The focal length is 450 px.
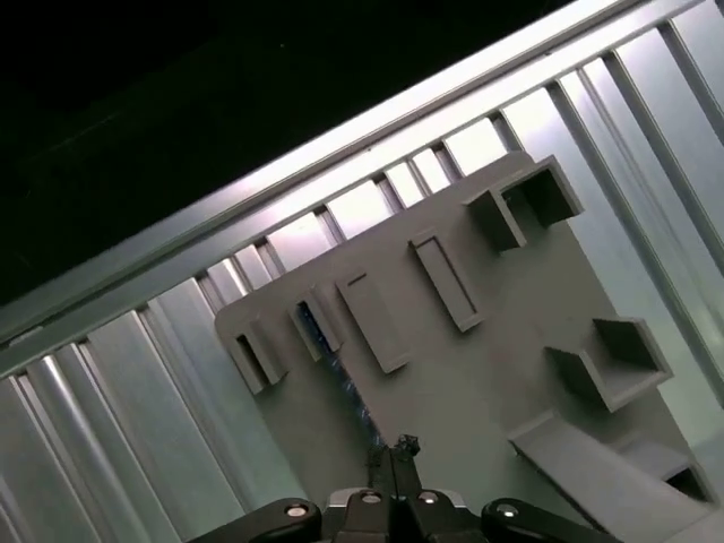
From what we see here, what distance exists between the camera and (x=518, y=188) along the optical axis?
258 mm

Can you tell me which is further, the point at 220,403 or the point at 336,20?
the point at 336,20

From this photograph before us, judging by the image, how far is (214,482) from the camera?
0.258 metres

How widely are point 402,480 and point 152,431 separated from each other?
184mm

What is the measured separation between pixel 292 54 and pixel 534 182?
34.31 inches

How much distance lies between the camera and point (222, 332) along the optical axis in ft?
0.836

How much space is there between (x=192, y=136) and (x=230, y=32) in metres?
0.258

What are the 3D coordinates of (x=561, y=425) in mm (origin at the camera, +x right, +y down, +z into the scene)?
(108, 80, 239)

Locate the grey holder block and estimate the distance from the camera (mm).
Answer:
(487,386), 256 mm

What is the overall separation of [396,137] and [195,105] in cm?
82.6

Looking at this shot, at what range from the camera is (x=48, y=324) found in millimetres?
258

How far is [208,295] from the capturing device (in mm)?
261

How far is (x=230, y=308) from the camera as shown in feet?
0.836

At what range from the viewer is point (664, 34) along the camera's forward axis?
0.271 meters

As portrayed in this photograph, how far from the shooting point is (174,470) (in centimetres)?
25.7

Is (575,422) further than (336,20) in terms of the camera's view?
No

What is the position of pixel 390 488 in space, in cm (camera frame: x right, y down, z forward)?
(0.9, 6.1, 12.9)

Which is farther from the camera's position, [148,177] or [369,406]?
[148,177]
